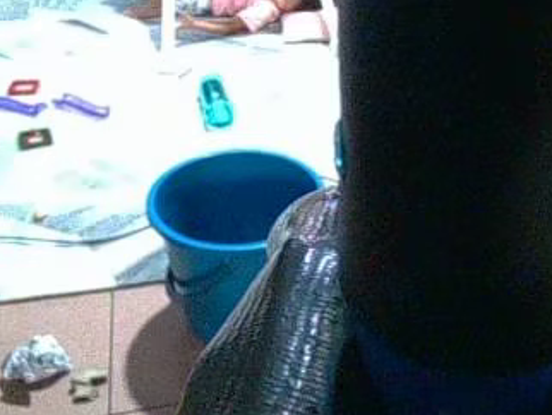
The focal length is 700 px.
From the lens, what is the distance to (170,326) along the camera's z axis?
1.183m

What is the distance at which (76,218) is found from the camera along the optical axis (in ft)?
4.669

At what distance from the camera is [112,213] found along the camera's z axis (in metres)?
1.436

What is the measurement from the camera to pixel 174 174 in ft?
3.689

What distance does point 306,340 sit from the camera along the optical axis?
6.4 cm

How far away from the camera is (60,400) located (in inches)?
42.30

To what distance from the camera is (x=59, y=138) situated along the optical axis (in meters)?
1.671

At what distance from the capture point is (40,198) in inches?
58.42
